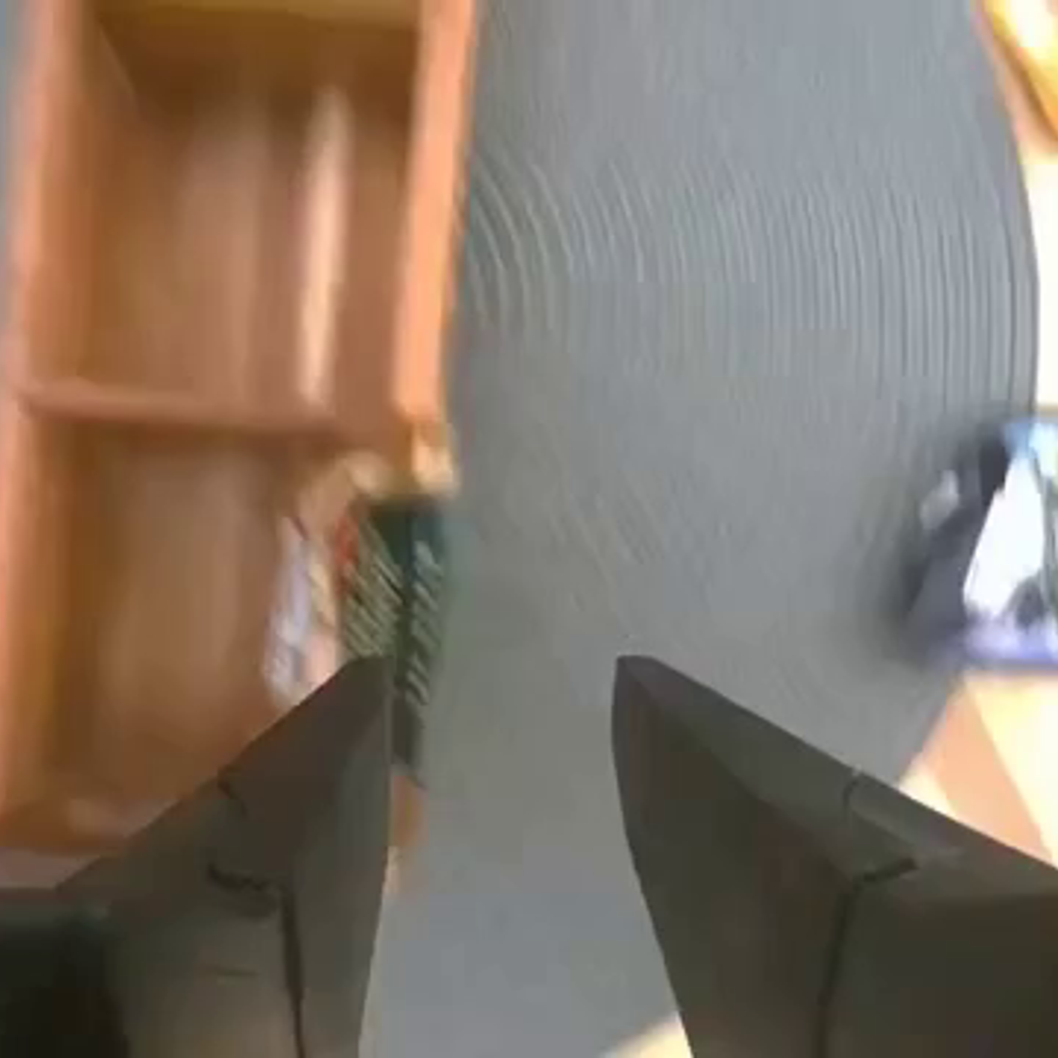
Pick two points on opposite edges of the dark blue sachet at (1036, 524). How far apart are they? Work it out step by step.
Actual span ~ 6.1 cm
Edge pixels: (1028, 670), (1043, 412)
Span in pixels = sqrt((1043 - 1028)**2 + (670 - 412)**2) = 258 px
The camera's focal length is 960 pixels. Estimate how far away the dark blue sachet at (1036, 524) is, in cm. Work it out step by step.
Depth = focal length * actual span / span in pixels = 960 * 6.1 / 258 = 22.7 cm
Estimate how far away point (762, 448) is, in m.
0.222
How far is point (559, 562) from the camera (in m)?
0.219
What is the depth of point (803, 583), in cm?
22.2
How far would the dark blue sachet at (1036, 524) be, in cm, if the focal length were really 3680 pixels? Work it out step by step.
Depth = focal length * actual span / span in pixels = 3680 * 6.1 / 258 = 87.0 cm
